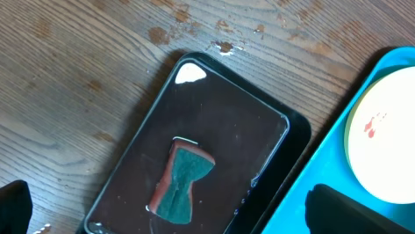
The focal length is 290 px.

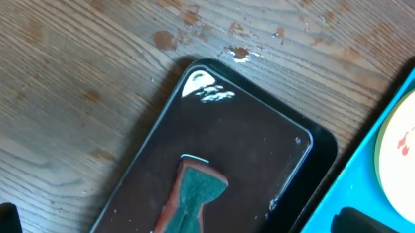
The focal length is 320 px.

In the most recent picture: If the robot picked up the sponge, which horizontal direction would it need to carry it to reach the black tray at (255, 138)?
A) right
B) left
A)
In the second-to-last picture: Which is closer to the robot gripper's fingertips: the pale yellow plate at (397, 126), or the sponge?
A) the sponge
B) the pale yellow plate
A)
